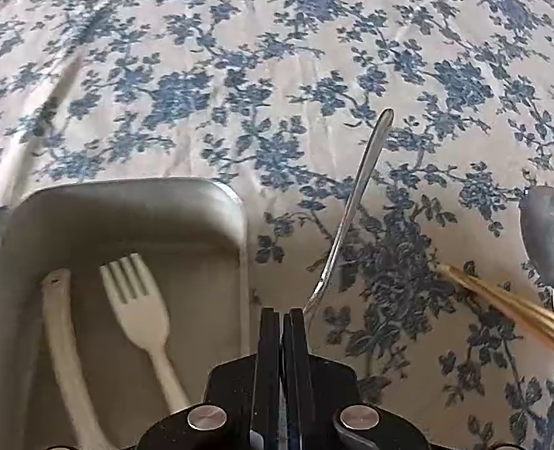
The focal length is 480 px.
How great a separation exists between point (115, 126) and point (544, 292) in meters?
0.31

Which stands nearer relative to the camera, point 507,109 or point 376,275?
point 376,275

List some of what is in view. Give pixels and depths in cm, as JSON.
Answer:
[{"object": "handle", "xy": [353, 205], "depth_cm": 27.5}, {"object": "grey metal tray", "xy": [128, 205], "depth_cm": 23.8}, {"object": "white plastic fork", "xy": [143, 321], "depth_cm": 23.0}, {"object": "white spoon", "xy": [66, 360], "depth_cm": 21.1}]

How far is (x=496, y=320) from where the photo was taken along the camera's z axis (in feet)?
0.78

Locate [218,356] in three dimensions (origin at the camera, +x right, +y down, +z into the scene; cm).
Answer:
(-2.9, 6.5, 22.9)

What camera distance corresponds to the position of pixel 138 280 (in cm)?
23.7

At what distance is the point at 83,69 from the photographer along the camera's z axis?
15.16 inches

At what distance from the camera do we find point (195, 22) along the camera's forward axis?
1.393ft

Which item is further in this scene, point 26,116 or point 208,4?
point 208,4

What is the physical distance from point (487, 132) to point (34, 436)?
35.3 centimetres

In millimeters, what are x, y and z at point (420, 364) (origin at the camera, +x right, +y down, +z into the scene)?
(72, 70, 225)

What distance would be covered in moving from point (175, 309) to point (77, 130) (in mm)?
175

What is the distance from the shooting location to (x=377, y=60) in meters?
0.38

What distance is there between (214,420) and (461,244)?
226 mm

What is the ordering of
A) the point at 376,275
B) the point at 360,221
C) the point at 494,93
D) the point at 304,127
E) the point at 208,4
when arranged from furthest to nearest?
the point at 208,4 > the point at 494,93 > the point at 304,127 > the point at 360,221 > the point at 376,275

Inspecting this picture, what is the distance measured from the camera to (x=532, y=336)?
0.23 meters

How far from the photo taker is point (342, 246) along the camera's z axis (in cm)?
26.9

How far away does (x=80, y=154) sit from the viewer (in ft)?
1.04
